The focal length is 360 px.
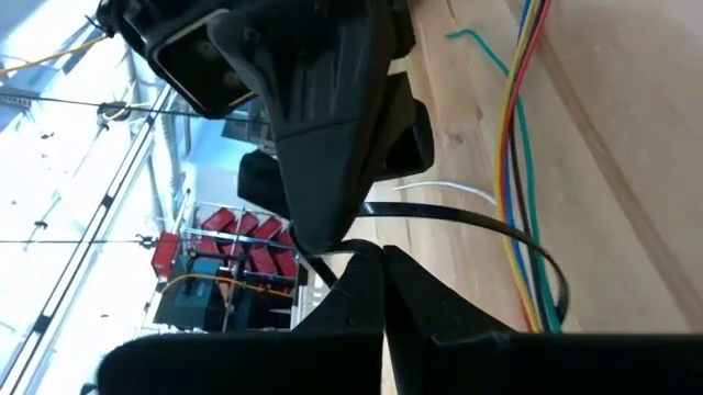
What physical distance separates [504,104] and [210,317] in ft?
9.498

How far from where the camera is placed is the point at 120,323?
2990 millimetres

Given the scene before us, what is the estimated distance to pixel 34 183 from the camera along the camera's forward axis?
105.93 inches

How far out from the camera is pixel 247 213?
369.6cm

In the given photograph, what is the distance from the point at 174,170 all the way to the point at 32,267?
1.390 m

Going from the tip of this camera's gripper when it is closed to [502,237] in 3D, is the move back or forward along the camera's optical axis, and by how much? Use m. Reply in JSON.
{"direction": "forward", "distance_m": 0.070}

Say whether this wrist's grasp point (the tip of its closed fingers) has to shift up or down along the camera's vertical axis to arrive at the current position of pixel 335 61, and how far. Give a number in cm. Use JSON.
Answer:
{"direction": "up", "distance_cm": 6.5}

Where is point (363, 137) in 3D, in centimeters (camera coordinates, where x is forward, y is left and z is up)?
(11.0, -0.3, 2.0)

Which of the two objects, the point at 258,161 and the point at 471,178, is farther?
the point at 258,161

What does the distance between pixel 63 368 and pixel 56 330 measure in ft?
0.963

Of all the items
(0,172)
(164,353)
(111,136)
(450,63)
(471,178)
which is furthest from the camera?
(111,136)

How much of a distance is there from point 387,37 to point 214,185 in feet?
12.663

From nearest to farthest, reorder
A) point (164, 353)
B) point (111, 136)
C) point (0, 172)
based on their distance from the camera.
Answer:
point (164, 353), point (0, 172), point (111, 136)

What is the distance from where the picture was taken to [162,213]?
348.6 cm

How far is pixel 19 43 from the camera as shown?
8.157 ft

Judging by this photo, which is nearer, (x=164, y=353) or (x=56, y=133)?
(x=164, y=353)

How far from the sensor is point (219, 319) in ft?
8.930

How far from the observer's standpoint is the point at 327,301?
0.227ft

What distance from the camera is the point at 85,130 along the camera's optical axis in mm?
3114

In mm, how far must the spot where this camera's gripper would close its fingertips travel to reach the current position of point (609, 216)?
85

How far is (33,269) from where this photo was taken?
2704 millimetres

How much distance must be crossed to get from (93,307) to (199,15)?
3662 mm

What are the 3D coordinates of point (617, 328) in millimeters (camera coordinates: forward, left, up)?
(116, -87, -42)

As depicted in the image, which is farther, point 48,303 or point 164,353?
point 48,303

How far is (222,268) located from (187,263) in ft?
0.869

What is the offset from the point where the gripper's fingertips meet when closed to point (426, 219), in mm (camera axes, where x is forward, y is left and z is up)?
(154, -44, 5)

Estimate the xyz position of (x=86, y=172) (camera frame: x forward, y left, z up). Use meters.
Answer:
(3.150, 2.400, 0.251)
